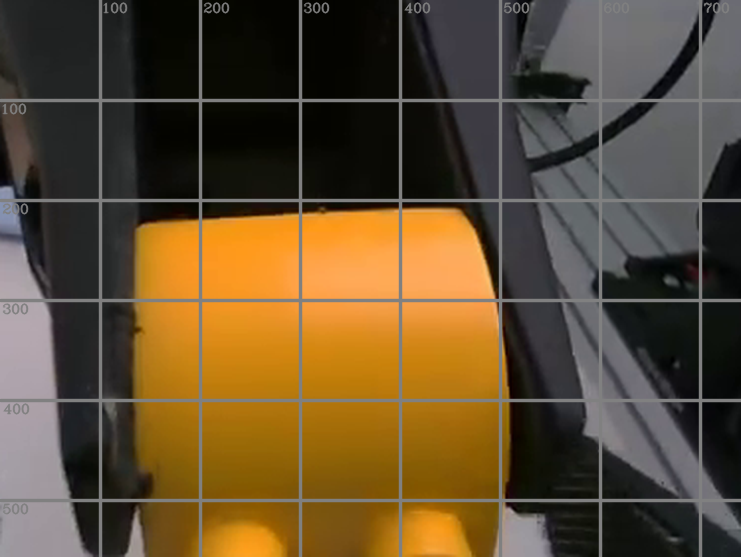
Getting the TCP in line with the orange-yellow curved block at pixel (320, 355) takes 0 cm to the right and 3 cm up.
